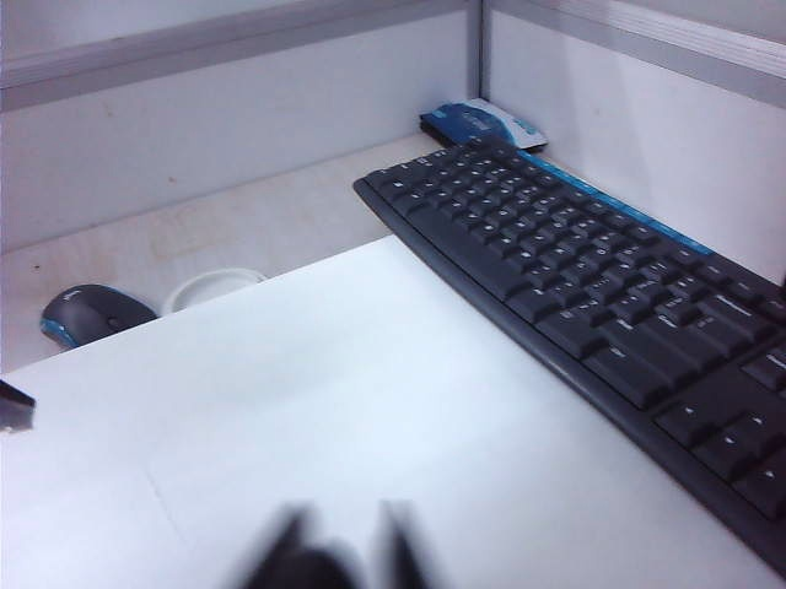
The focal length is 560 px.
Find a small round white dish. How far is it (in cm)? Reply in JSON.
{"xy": [216, 282], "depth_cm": 48.0}
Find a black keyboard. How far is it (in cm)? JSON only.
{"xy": [661, 330], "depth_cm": 29.0}
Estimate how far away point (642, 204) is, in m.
0.510
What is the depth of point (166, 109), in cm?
54.5
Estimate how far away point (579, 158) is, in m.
0.567
